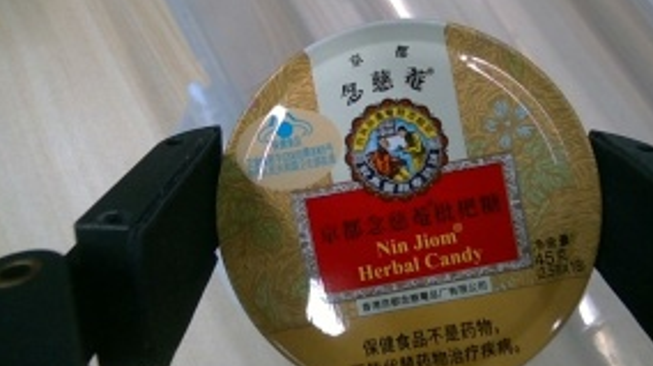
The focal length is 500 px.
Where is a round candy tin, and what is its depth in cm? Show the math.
Location: (408, 217)
Endpoints: (219, 207), (598, 207)
Size in pixels = 598 - 219 = 379 px
Physical size ~ 6.0 cm
Depth = focal length * physical size / size in pixels = 500 * 6.0 / 379 = 7.9 cm
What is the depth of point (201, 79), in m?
0.26
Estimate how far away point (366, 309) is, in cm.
7.8
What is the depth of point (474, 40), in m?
0.08
